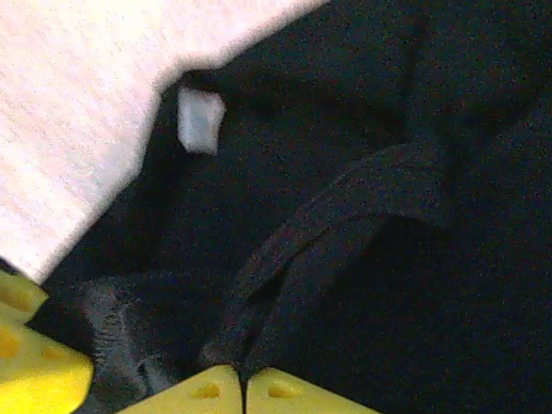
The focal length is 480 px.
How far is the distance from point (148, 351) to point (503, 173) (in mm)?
161

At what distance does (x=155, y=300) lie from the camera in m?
0.126

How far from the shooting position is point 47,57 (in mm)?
366

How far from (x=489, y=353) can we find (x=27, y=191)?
28.7 cm

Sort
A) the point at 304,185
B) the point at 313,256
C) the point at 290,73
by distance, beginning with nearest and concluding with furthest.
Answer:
the point at 313,256 < the point at 304,185 < the point at 290,73

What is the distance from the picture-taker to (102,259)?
240mm

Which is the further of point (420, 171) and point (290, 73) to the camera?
point (290, 73)

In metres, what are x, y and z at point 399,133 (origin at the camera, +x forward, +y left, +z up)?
(0.233, -0.058, 0.035)

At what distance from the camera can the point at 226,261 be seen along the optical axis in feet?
0.707

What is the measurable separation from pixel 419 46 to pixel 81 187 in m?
0.219

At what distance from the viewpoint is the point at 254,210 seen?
22.3cm

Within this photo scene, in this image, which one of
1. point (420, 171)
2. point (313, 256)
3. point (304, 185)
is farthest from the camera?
point (304, 185)

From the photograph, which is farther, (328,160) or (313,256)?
(328,160)

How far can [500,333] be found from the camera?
0.582ft

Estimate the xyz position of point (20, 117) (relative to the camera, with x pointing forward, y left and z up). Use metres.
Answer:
(0.345, 0.190, 0.067)

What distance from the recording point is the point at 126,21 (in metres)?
0.366

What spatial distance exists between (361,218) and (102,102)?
0.264 meters

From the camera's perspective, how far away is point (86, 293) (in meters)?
0.125

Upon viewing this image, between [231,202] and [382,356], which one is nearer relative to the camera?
[382,356]

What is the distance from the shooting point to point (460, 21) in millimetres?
254

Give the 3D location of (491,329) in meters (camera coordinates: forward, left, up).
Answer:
(0.178, -0.077, -0.044)

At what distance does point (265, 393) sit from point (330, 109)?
183 millimetres

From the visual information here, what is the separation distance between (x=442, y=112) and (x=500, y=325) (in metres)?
0.099
